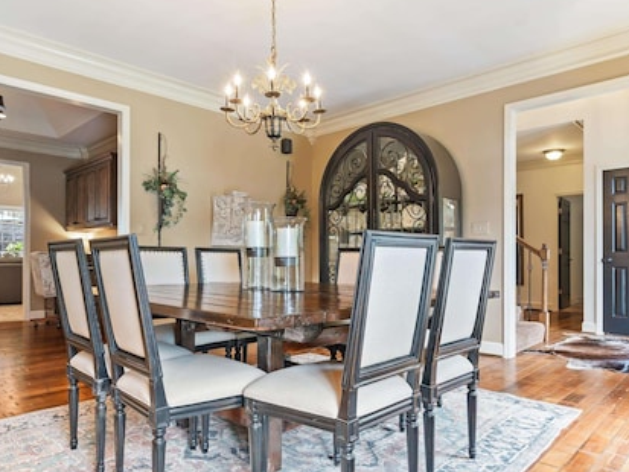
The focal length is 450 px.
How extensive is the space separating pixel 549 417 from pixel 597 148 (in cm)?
427

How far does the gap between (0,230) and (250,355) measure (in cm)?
1045

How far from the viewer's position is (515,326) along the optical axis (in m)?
4.29

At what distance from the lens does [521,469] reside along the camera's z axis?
6.49 ft

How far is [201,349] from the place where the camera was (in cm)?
277

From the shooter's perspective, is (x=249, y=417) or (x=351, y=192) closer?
(x=249, y=417)

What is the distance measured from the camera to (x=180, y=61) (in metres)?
4.02

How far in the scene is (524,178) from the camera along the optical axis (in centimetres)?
791

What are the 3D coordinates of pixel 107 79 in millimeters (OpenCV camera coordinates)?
(-1861, -1394, 4075)

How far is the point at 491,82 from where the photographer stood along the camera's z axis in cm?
428

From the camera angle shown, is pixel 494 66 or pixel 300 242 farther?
pixel 494 66

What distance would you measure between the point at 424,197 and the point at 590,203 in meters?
2.83

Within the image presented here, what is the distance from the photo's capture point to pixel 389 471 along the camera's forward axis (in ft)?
6.39

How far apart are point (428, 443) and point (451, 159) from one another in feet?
10.7

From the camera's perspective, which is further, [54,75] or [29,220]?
[29,220]

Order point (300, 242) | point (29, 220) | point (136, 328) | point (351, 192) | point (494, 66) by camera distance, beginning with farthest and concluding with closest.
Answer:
1. point (29, 220)
2. point (351, 192)
3. point (494, 66)
4. point (300, 242)
5. point (136, 328)

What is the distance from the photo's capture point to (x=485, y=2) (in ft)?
10.1

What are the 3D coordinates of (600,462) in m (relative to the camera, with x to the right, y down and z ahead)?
(1.33, 1.05, 2.05)

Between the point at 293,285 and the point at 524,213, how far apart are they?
6615 mm

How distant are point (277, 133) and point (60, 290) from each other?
4.89 ft

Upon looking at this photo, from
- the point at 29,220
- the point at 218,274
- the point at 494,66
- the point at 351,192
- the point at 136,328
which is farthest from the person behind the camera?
the point at 29,220

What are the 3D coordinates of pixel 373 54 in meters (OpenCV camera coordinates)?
(0.50, -1.54, 3.89)

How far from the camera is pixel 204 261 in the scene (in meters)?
3.31
